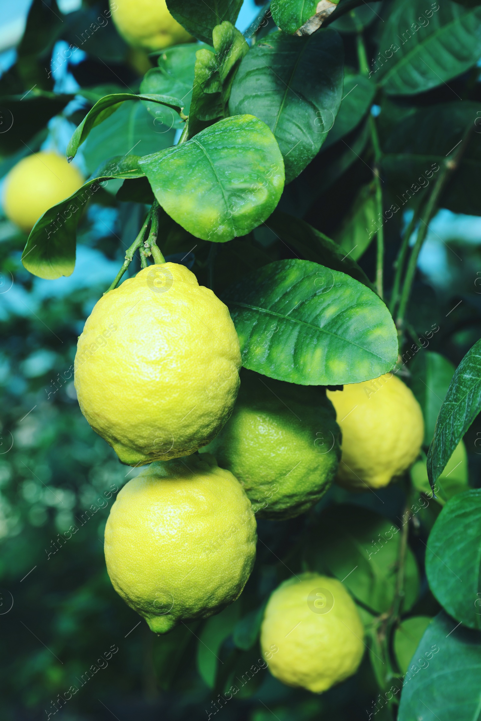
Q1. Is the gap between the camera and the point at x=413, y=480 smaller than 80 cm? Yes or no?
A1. Yes.

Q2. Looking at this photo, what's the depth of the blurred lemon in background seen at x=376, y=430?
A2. 44.0 cm.

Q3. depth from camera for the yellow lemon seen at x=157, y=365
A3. 29.0 cm.

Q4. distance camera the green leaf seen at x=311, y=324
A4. 33.0 cm.

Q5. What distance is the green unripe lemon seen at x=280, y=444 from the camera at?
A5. 36.1 cm.

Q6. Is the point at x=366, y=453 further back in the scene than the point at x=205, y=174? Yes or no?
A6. Yes.

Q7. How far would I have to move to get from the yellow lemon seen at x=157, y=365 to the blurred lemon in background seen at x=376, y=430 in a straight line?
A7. 19.0 cm.

